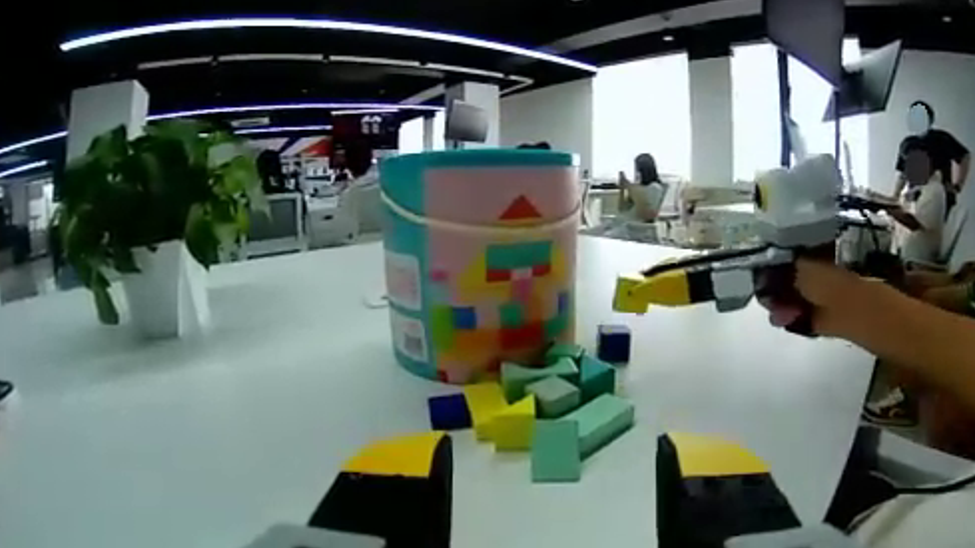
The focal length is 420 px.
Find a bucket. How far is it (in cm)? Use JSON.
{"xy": [479, 220], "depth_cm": 32.9}
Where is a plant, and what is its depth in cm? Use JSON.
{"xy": [208, 208], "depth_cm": 41.2}
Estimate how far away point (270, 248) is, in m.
2.32
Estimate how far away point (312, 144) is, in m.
5.62
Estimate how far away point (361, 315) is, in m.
0.54
